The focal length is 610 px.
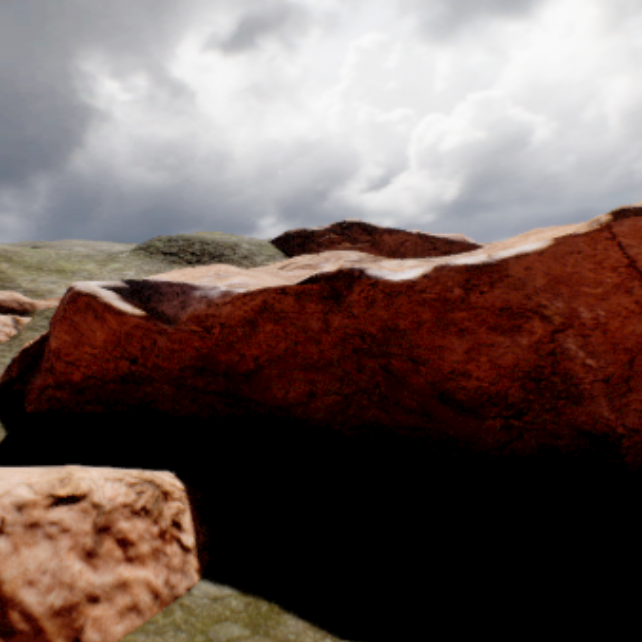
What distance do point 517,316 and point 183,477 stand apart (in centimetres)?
1134

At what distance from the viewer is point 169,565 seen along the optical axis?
1498 cm

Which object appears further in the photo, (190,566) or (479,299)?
(479,299)

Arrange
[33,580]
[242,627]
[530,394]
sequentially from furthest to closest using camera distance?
[530,394], [242,627], [33,580]

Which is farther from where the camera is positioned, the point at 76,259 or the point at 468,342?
the point at 76,259

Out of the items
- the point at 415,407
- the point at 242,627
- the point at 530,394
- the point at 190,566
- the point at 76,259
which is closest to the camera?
the point at 242,627

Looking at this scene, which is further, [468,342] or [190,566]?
[468,342]

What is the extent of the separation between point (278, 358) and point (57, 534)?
10814 millimetres

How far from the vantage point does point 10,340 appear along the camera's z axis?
110ft

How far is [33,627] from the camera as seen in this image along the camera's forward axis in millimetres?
12133

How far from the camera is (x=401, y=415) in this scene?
920 inches

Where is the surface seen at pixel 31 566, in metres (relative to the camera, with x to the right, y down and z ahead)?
(-6.35, 5.38, 12.80)

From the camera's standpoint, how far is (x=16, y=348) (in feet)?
106

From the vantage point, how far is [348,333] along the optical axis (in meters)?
22.1

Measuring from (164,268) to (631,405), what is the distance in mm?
46734

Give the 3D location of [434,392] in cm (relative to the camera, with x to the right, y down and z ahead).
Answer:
(371, 238, 2233)

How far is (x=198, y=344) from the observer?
22.4 meters

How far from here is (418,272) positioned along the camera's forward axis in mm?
20456

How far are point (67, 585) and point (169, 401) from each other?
1169 cm

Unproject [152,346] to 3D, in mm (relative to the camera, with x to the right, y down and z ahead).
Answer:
(-6553, 981, 22881)

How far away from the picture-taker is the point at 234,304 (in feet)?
70.9

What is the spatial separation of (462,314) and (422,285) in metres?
1.51

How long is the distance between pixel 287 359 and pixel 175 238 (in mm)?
50379
